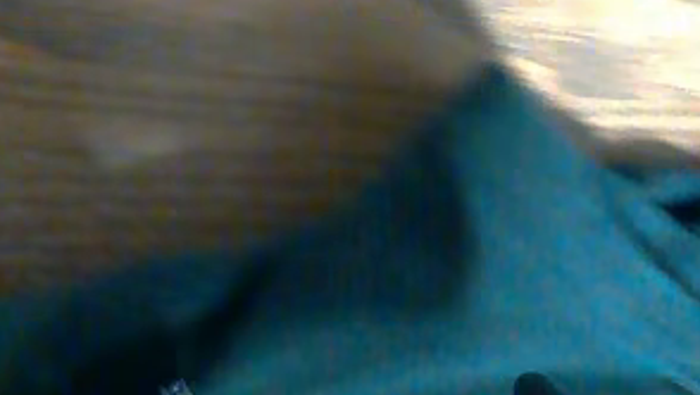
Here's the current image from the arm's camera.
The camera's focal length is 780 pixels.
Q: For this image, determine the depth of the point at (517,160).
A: That's 0.130 m.
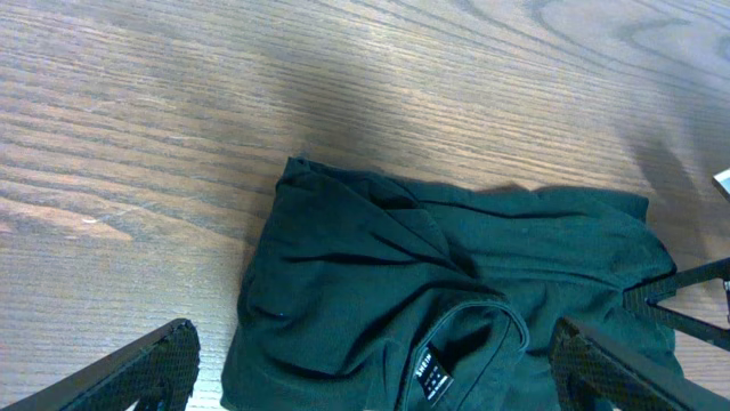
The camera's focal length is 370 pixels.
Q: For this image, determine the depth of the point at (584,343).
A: That's 0.079 m.
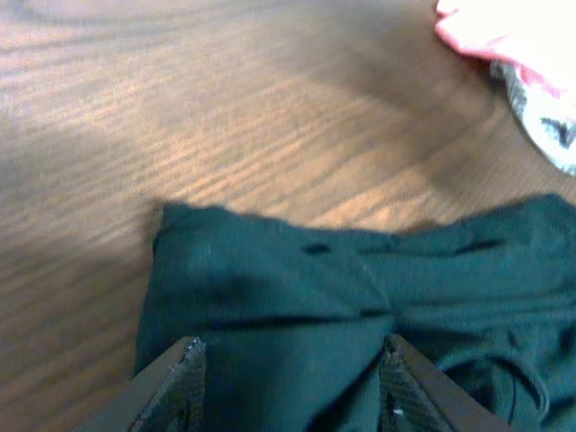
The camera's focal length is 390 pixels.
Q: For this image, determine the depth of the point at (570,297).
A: That's 0.248 m.
